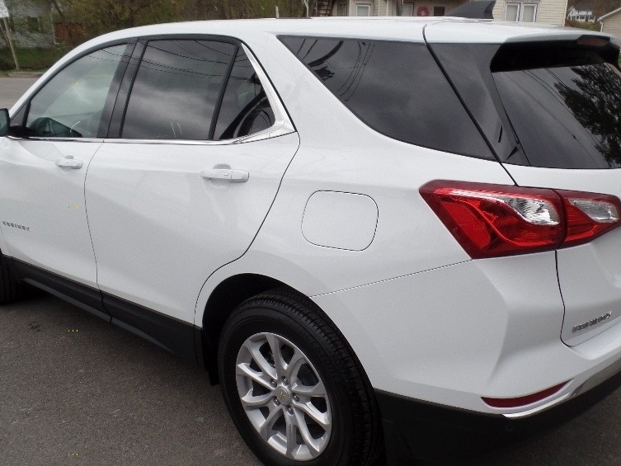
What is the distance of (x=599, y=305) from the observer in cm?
195

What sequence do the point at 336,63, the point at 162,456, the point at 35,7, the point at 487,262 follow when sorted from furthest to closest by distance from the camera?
the point at 35,7
the point at 162,456
the point at 336,63
the point at 487,262

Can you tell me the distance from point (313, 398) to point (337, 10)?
123 feet

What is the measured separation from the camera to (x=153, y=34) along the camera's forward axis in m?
2.97

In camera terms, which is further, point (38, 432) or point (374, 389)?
point (38, 432)

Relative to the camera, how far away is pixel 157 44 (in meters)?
2.94

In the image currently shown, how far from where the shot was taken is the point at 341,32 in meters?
2.26

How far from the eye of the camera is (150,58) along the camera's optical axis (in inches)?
116

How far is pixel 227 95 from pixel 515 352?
1513 millimetres

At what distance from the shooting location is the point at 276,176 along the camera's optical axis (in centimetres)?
221

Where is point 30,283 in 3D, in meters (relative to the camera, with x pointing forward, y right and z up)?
(3.70, -1.67, -0.30)

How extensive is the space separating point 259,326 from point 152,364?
1352 mm

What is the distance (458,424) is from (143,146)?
70.2 inches

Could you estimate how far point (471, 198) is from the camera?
1.80 meters

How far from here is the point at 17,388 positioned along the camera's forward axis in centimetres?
316

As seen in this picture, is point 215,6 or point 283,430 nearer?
point 283,430

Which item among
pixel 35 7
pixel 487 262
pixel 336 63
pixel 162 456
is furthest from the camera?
pixel 35 7

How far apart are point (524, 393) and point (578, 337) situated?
0.27 m

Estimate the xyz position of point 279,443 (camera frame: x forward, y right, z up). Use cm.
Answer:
(245, -12, -84)

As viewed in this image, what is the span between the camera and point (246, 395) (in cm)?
251

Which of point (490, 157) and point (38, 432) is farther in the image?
point (38, 432)

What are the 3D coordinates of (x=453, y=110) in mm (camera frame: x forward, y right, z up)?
(1920, 451, 383)

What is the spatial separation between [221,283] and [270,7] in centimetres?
3838
